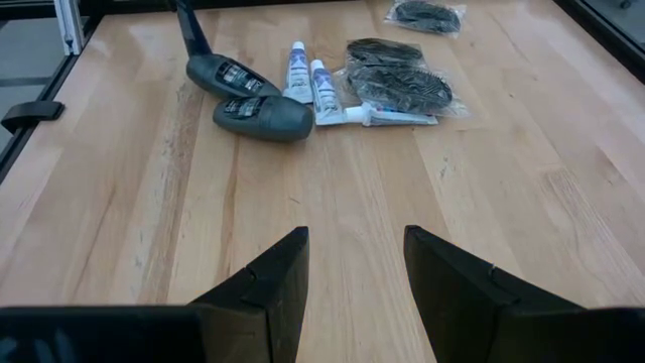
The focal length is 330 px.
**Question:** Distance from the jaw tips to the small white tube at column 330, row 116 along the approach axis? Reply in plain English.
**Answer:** Moving straight along its axis, the tool tip reaches the level of the small white tube at column 330, row 116 after 26.2 centimeters.

